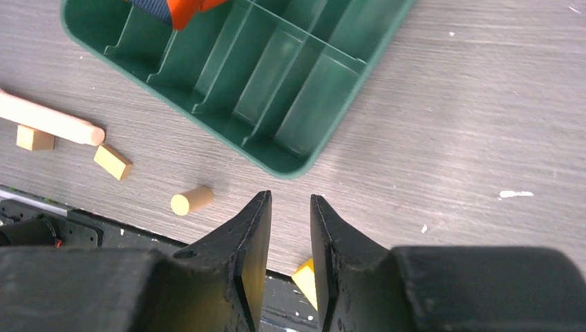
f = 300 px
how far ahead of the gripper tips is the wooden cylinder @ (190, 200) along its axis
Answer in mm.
I'd say 100 mm.
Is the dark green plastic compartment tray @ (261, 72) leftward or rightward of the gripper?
That's left.
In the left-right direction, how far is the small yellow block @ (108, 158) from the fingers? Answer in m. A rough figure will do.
My estimate is 0.25 m to the left.
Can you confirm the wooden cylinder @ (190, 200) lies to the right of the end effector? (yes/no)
No.
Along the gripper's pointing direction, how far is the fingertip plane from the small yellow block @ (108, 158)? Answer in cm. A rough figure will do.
About 18 cm.
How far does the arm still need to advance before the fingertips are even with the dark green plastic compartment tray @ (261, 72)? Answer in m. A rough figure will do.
0.22 m along the approach axis.
